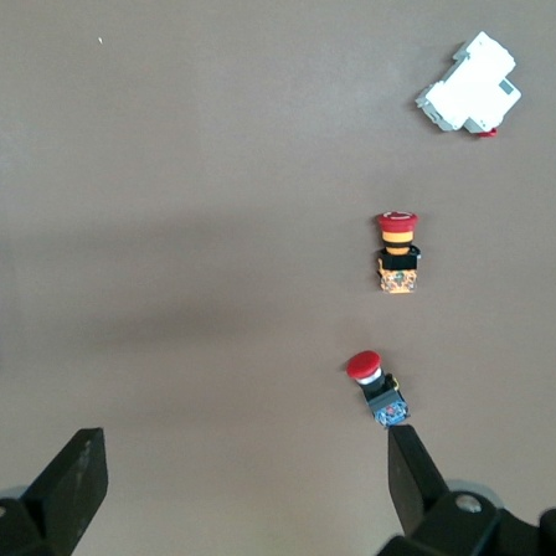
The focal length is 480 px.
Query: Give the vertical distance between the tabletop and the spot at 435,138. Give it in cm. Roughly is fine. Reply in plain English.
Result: It's 0 cm up.
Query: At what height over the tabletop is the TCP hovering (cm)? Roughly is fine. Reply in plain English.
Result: The tips are 34 cm up.
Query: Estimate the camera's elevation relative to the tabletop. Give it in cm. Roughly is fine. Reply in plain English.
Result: It's 48 cm up.
